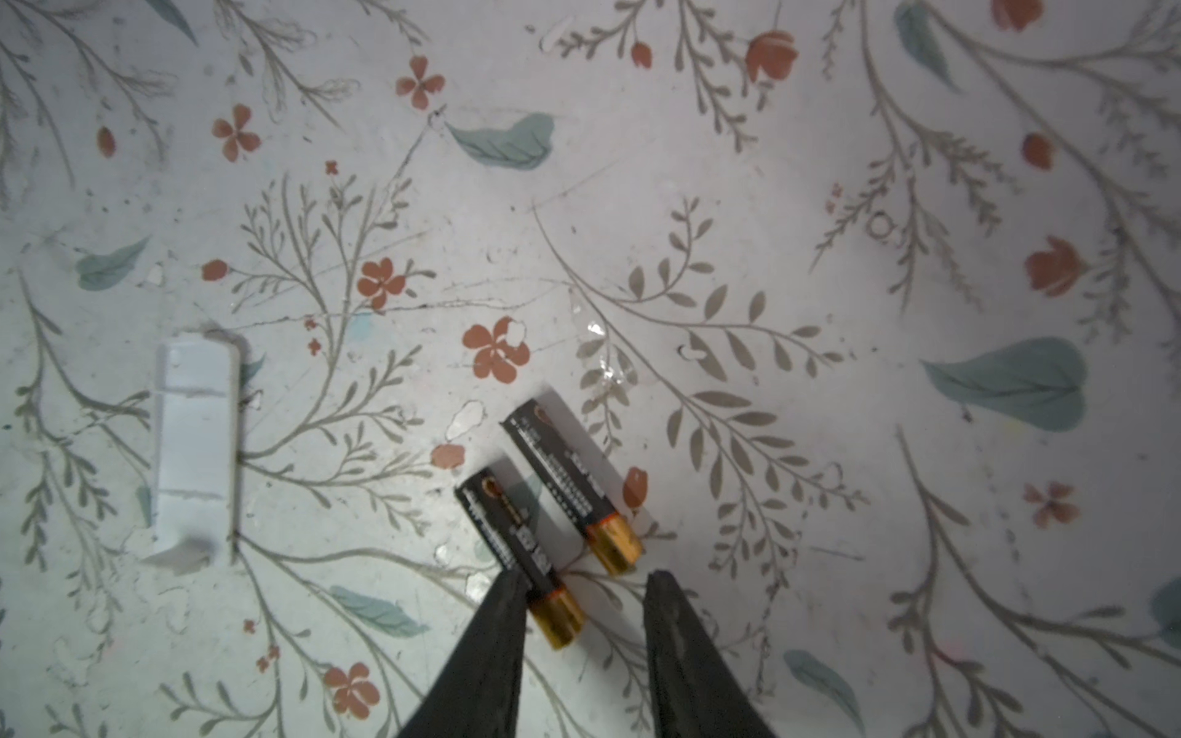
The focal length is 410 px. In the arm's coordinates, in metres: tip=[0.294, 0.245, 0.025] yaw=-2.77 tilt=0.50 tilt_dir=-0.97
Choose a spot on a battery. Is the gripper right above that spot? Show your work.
Battery: at (555, 462)
Where the gripper would land: (586, 571)
Offset right in the image ~ -0.007 m
Offset up in the image ~ 0.027 m
Image right, in the arm's axes = (cos(yaw), sin(yaw)) = (cos(-2.77), sin(-2.77)) = (-0.932, -0.363)
Image up, in the arm's axes = (-sin(yaw), cos(yaw)) = (0.363, -0.932)
Move = offset right * image right + offset up * image up = -0.007 * (-0.932, -0.363) + 0.027 * (0.363, -0.932) = (0.016, -0.023) m
Goal = tip + move = (0.294, 0.245) + (0.016, -0.023) = (0.310, 0.222) m
Distance to move = sqrt(0.016**2 + (-0.023)**2) = 0.028 m
Lined up (within 0.02 m)? 0.028 >= 0.02, so no
